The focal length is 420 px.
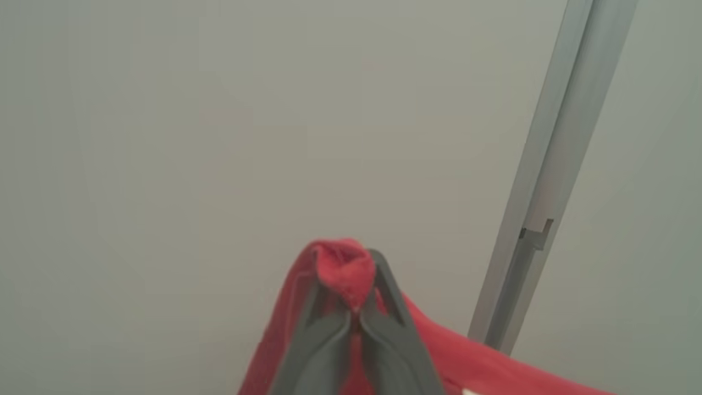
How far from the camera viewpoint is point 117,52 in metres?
0.260

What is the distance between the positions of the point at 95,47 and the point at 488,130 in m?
0.293

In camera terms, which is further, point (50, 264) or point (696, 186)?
point (696, 186)

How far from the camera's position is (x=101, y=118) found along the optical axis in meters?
0.269

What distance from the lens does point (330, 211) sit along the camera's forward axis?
339 mm

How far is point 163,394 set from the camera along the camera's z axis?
13.52 inches

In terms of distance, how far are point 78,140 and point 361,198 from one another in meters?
0.200

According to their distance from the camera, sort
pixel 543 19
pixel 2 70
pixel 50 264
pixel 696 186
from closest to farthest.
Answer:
pixel 2 70 < pixel 50 264 < pixel 543 19 < pixel 696 186

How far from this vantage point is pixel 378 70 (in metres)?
0.314

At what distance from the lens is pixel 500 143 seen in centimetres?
36.6

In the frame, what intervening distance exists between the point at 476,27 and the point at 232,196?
227mm

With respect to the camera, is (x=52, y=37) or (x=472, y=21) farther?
(x=472, y=21)

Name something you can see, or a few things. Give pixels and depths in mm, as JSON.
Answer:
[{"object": "pale wall", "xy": [74, 78], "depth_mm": 258}, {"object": "slim aluminium post", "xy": [574, 102], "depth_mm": 386}]

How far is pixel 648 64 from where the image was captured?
0.391 meters

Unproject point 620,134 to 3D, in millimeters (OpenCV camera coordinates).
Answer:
(267, -62, 409)

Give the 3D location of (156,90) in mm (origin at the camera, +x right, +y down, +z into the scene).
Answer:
(-126, -69, 274)

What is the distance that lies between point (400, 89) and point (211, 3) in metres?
0.143

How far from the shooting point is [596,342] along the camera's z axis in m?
0.502
